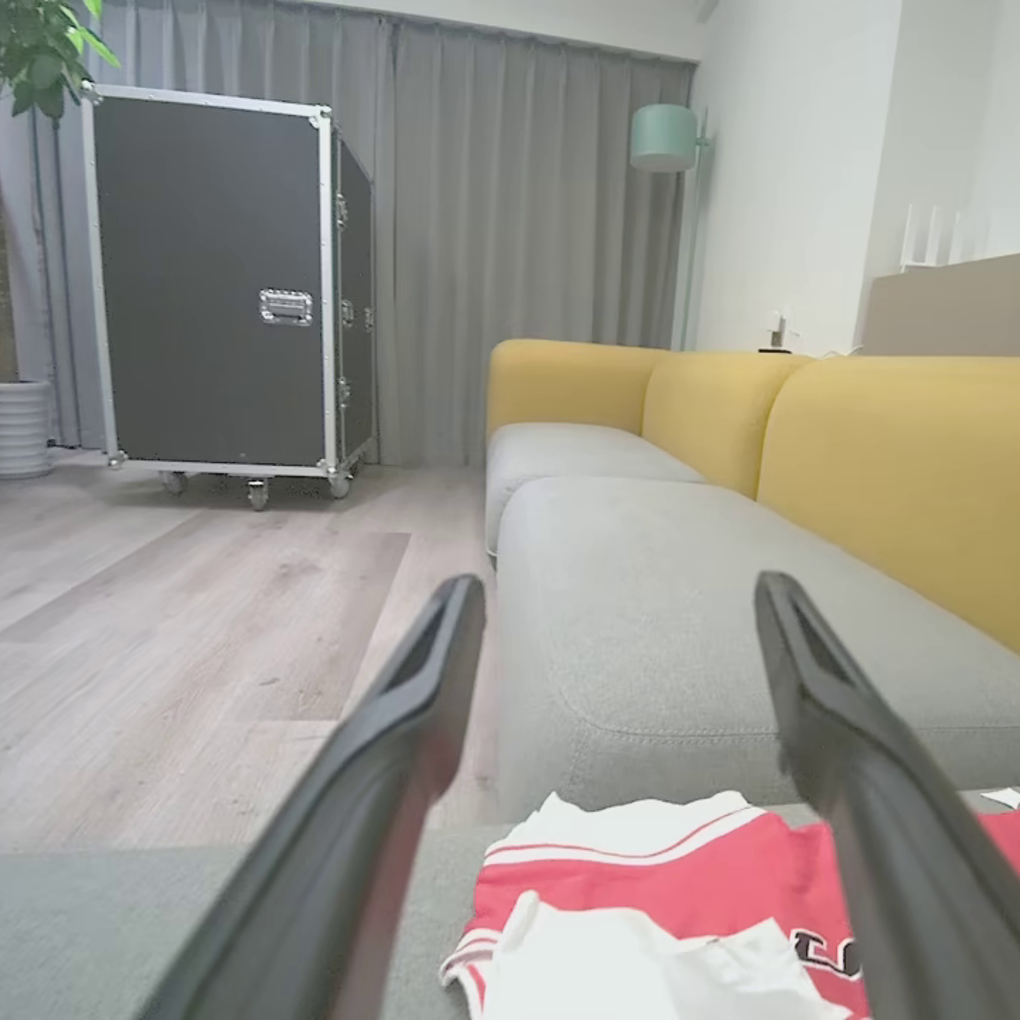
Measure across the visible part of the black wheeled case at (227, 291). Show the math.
Physical span ≈ 117.4 cm
Endpoints: (210, 474), (246, 98)
Span in pixels = sqrt((246 - 210)^2 + (474 - 98)^2) = 378 px
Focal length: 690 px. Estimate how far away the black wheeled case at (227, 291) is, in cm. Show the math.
Depth = focal length * physical span / span in pixels = 690 * 117.4 / 378 = 214.3 cm
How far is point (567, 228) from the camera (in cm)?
337.1
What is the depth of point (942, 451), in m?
1.001
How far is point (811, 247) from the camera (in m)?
2.086
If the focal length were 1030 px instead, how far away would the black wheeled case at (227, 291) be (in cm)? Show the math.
Depth = focal length * physical span / span in pixels = 1030 * 117.4 / 378 = 319.9 cm
